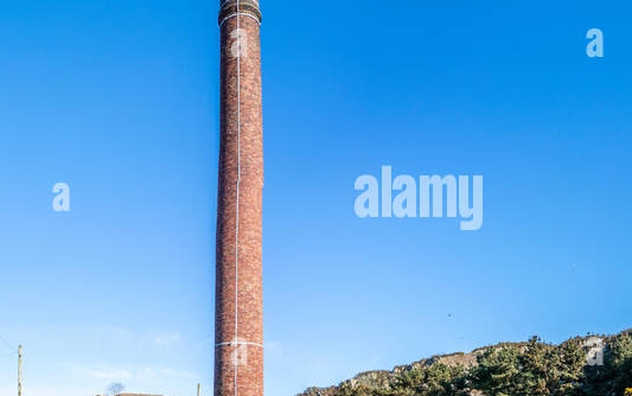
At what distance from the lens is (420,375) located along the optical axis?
55.5 metres

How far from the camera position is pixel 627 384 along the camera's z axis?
177ft

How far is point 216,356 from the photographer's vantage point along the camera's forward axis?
37.3 metres

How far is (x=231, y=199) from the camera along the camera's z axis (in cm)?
3888

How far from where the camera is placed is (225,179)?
3941cm
